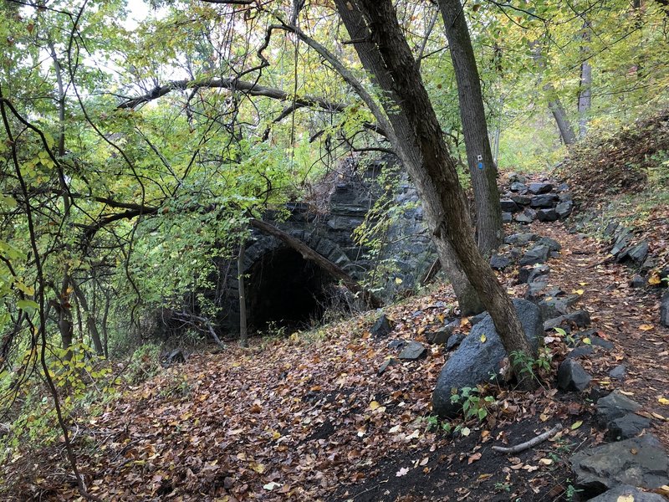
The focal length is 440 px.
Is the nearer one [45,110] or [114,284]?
[45,110]

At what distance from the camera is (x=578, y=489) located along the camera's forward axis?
270cm

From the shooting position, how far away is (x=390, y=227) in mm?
11578

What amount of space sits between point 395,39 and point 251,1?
2.04m

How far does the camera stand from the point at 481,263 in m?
3.83

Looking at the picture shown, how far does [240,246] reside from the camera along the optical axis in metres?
12.0

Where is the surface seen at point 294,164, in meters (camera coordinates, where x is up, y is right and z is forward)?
(1.73, -0.79, 8.90)

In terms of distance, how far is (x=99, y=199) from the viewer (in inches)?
238

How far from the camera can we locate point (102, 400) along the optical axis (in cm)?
778

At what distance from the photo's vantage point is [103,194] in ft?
19.8

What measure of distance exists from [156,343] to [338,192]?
22.4 feet

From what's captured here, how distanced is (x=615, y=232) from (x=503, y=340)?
14.6 feet

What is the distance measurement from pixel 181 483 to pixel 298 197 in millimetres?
8621

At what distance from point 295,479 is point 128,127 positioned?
4765 millimetres

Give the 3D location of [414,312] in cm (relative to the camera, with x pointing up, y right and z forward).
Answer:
(-104, 135, 750)

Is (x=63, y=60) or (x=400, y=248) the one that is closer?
(x=63, y=60)

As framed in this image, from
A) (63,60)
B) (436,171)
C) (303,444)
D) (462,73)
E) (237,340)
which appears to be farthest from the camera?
(237,340)

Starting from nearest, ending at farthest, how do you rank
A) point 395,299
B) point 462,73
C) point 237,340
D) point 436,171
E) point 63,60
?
point 436,171
point 63,60
point 462,73
point 395,299
point 237,340

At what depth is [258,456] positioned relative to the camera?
16.6ft

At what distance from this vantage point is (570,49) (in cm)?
978

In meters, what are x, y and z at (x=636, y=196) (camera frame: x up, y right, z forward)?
(0.99, 5.46, 8.04)

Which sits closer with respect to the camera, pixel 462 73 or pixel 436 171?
pixel 436 171

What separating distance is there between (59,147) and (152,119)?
60.5 inches
